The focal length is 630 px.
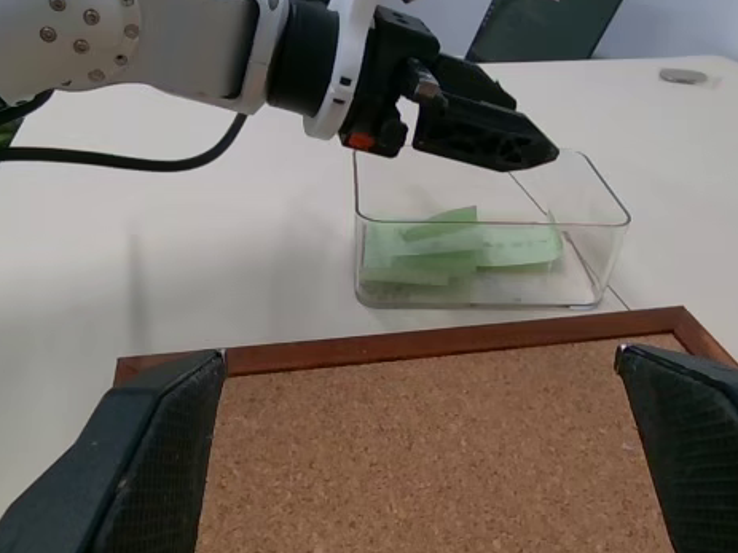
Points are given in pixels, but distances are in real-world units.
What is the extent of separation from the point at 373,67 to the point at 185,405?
0.763 feet

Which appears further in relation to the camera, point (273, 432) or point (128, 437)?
point (273, 432)

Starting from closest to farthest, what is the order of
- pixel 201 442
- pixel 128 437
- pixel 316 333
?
pixel 128 437, pixel 201 442, pixel 316 333

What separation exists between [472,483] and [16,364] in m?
0.231

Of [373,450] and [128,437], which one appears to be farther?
[373,450]

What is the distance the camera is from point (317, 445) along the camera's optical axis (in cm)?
25.5

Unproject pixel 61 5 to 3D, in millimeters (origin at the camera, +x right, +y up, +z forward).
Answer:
(-111, 98, 228)

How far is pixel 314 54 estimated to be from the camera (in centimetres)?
27.2

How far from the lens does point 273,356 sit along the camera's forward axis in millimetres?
303

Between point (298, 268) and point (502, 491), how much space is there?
193 mm

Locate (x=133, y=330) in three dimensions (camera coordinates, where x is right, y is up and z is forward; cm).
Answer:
(-12.6, -2.9, 33.1)

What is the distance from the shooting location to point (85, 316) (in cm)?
34.1

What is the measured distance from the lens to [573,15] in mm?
920

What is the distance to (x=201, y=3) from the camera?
248 mm

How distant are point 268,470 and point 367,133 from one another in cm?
16.3

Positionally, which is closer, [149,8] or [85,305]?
[149,8]

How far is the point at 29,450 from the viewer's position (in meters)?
0.262

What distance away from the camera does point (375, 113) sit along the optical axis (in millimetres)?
298

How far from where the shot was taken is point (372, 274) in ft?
1.178

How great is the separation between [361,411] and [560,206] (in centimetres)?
23.1

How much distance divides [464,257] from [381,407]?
127 mm

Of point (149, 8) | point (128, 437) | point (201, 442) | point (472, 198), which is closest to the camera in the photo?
point (128, 437)

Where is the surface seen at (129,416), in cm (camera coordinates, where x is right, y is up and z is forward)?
(-2.7, -1.6, 7.0)
